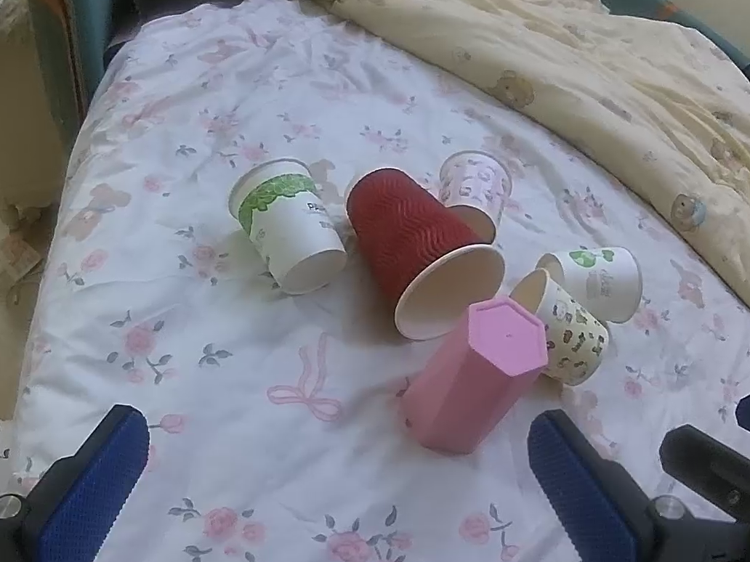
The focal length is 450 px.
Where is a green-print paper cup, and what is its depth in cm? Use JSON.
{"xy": [275, 202], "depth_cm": 30.4}
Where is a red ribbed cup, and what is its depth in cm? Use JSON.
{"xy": [405, 228], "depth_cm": 29.7}
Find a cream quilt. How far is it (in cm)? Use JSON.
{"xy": [647, 96], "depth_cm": 58.5}
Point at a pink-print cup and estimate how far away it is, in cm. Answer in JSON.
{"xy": [473, 182], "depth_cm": 35.4}
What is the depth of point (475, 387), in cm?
22.4
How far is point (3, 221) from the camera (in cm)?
86.8
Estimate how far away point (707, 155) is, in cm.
50.9
